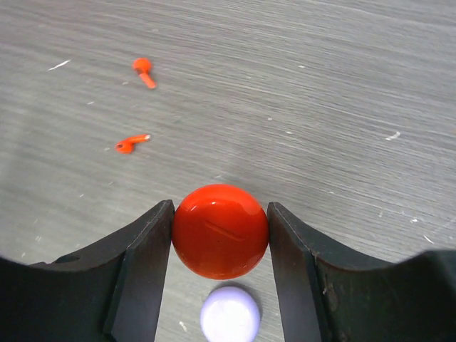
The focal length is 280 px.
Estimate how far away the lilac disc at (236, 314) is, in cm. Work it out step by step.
Physical span ≈ 4.8 cm
Edge pixels: (201, 314), (259, 314)
Apparent span = 259 − 201 = 58 px
Depth = focal length × physical span ÷ apparent span = 280 × 4.8 ÷ 58 = 23.2 cm
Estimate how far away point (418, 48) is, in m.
0.246
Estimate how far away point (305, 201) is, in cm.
24.5
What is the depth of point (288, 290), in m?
0.102
